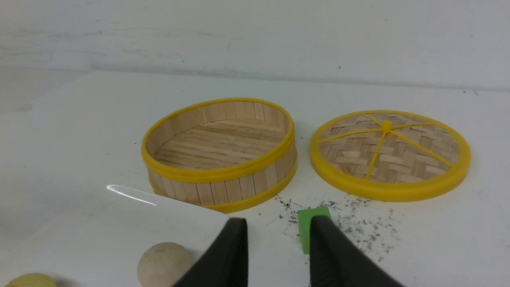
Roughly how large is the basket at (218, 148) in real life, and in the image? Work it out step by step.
True span ≈ 19.8 cm
Edges: (148, 171), (294, 141)
Apparent span = √((294 − 148)² + (171 − 141)²) = 149 px
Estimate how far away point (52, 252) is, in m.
0.431
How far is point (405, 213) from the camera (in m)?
0.431
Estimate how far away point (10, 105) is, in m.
0.900
